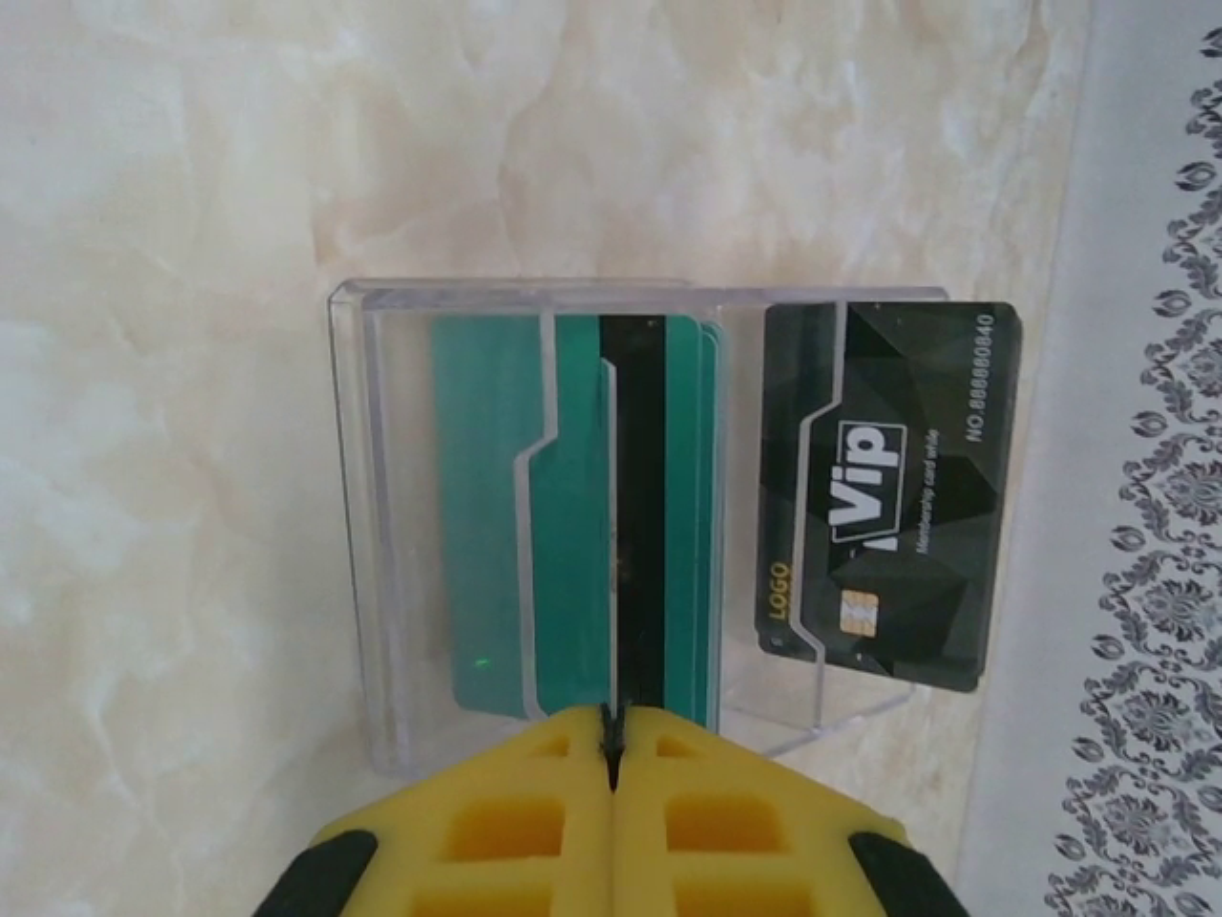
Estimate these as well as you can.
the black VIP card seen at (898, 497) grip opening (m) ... 0.05
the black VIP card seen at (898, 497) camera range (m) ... 0.17
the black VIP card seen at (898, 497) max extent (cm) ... 9
